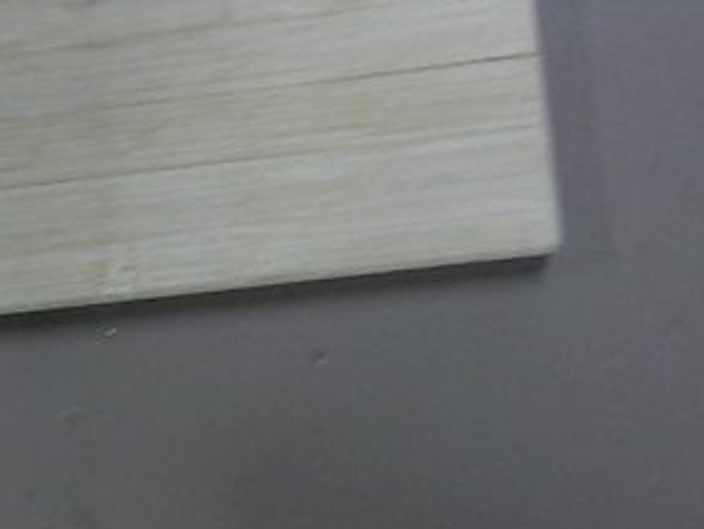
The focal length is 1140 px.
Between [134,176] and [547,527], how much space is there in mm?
179

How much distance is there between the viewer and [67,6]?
1.237 feet

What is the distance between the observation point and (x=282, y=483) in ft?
1.285

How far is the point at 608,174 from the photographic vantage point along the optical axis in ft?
1.296

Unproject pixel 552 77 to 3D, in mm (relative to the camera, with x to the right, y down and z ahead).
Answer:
(67, -63, 396)

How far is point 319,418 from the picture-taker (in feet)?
1.287

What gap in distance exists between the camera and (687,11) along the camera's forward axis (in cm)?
39.6

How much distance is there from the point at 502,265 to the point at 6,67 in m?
0.181

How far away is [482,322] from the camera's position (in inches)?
15.49

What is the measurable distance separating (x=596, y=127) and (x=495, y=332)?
7.7 centimetres

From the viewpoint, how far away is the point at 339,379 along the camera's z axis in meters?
0.393

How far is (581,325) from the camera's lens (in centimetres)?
39.4

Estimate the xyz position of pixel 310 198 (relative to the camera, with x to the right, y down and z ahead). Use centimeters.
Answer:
(-1.4, -2.2, 37.8)

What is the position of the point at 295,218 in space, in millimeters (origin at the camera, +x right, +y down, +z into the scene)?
(-19, -15, 377)

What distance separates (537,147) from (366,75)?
0.195 ft

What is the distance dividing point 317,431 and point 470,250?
0.080 metres

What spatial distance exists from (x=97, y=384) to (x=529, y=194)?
6.27 inches

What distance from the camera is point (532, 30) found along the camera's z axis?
14.94 inches
